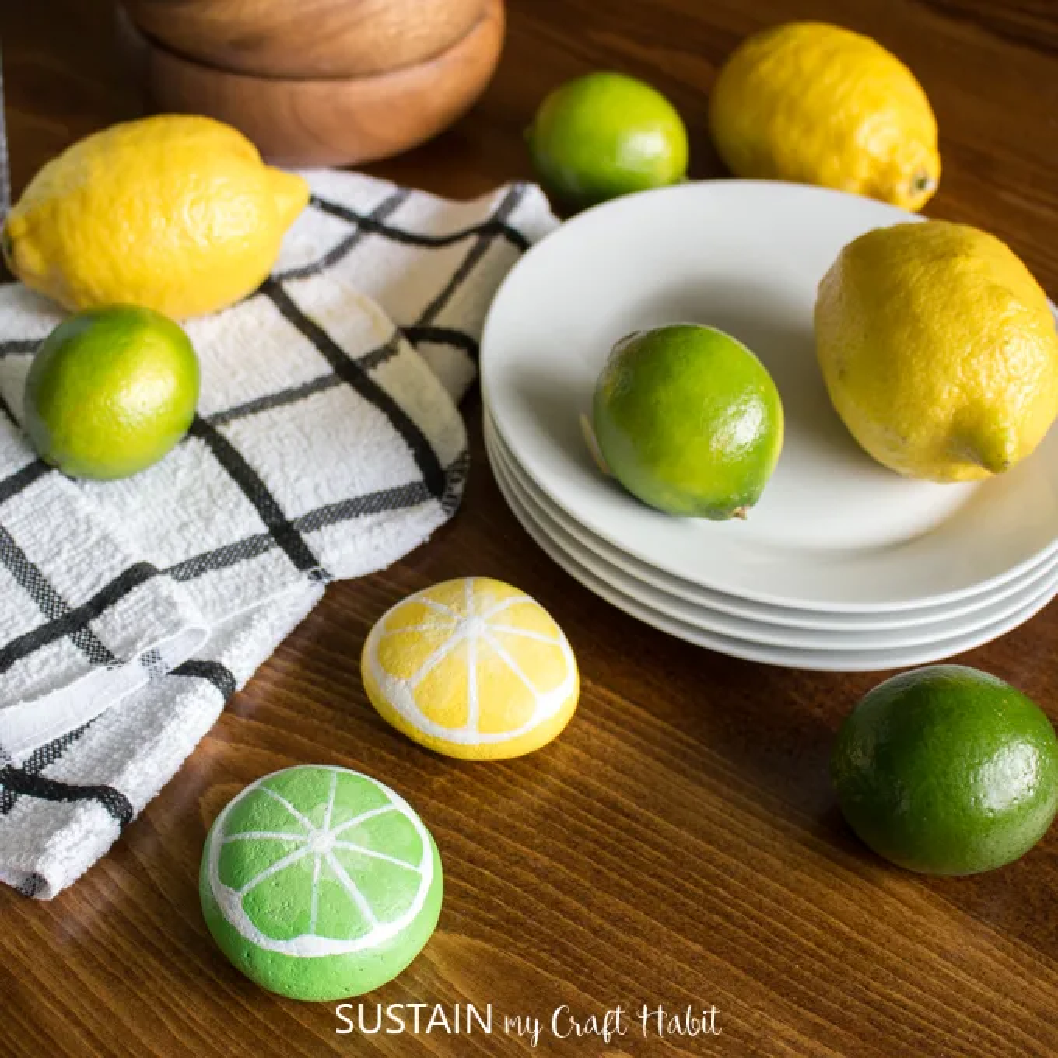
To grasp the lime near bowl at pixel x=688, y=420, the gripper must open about 0.047 meters.
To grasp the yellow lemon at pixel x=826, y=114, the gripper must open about 0.051 meters.
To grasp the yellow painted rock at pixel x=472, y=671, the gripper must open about 0.053 meters.
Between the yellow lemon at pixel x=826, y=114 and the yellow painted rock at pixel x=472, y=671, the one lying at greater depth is the yellow lemon.
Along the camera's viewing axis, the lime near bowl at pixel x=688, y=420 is 0.491 meters out.
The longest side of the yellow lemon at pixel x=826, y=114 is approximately 0.075 meters.
